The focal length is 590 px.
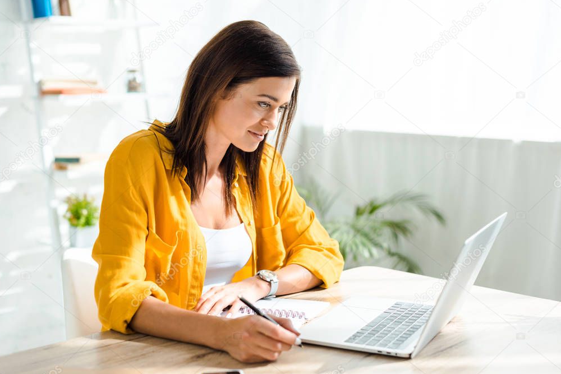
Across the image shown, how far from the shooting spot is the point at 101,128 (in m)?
3.02

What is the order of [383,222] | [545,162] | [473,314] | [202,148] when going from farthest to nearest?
[383,222] > [545,162] > [202,148] > [473,314]

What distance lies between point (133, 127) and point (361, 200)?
54.3 inches

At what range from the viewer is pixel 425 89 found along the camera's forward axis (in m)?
3.08

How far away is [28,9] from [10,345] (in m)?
1.57

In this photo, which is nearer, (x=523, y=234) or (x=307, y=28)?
(x=523, y=234)

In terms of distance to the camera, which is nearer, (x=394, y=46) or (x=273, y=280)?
(x=273, y=280)

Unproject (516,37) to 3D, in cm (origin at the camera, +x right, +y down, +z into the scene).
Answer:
(107, -68, 268)

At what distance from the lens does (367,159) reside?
3474 millimetres

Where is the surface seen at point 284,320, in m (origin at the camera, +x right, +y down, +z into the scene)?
(0.01, 0.25, 1.11)

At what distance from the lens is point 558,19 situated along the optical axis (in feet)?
8.34

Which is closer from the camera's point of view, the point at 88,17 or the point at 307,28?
the point at 88,17

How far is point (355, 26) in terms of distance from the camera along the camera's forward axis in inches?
134

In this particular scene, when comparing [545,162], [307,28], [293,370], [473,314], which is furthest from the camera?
[307,28]

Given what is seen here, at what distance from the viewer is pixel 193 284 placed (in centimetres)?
155

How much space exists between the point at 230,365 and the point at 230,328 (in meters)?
0.08

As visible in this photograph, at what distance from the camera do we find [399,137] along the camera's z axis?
3254 mm

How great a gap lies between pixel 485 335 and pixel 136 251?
78cm

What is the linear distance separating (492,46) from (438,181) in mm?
726

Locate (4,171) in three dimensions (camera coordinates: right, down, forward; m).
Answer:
(-1.27, -0.07, 2.70)

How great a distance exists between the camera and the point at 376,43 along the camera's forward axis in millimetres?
3309

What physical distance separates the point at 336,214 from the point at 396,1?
1305 mm

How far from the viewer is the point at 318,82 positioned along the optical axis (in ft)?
12.1
